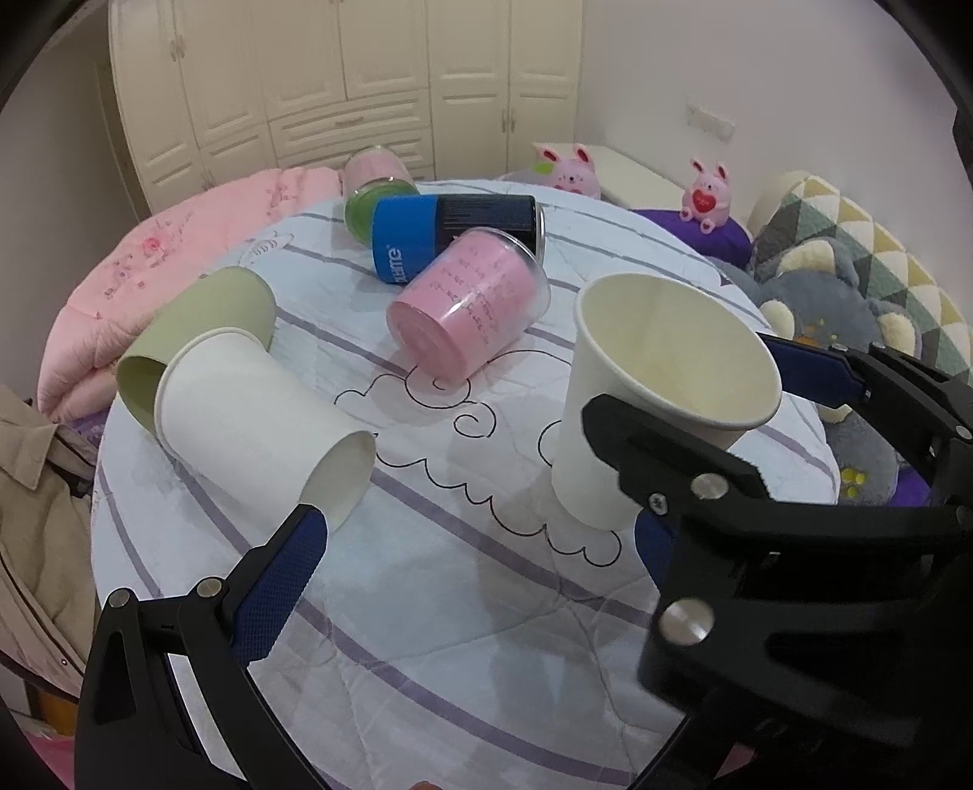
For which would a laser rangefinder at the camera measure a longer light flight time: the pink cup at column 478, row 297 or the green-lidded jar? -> the green-lidded jar
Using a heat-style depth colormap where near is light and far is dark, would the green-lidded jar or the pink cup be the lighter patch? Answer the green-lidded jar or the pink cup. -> the pink cup
